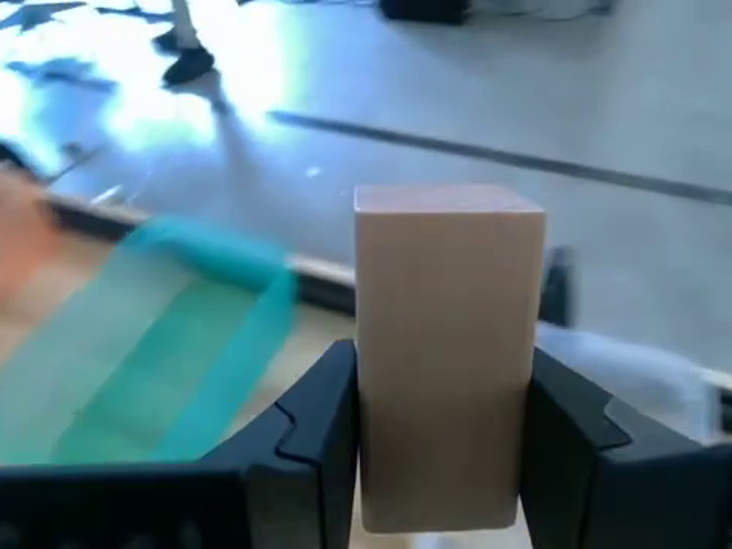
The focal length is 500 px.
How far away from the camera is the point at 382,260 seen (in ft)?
0.26

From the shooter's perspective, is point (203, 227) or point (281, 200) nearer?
point (203, 227)

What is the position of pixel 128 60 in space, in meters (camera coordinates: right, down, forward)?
(-1.311, -1.186, 2.766)

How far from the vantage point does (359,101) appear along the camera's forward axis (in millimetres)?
2309

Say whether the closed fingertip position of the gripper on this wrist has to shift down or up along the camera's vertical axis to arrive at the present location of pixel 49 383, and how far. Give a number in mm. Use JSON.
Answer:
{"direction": "down", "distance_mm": 54}

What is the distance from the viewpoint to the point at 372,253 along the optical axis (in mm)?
78

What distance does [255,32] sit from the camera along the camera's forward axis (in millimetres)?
2831

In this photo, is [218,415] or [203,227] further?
[203,227]

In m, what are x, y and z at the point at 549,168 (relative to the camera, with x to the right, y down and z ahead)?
(0.716, -0.412, 1.903)

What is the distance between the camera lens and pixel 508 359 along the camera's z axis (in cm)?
8.1

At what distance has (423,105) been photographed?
7.389ft

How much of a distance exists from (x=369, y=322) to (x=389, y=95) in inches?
94.67

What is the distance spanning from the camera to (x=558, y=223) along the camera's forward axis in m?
1.72

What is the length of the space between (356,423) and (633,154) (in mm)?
2165

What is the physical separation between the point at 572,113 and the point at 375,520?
2346mm

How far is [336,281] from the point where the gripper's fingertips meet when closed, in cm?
28.3

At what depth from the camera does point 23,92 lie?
104.79 inches

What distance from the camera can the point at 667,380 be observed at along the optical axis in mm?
272

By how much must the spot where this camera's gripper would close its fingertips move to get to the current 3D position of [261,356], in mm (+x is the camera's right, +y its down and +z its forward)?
(-87, 38, 241)

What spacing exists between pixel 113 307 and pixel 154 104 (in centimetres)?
241.0

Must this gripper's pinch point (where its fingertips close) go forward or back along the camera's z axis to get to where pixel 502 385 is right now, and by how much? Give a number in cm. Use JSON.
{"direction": "back", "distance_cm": 2.7}

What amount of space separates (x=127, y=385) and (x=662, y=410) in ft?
1.16

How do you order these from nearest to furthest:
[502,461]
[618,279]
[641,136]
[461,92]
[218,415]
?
[502,461] → [218,415] → [618,279] → [641,136] → [461,92]

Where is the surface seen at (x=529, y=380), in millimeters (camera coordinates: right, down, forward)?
(28, 18, 83)

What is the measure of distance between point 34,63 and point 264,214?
80.11 inches

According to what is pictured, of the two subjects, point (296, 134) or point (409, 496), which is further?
point (296, 134)

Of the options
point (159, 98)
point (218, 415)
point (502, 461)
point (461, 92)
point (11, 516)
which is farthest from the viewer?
point (159, 98)
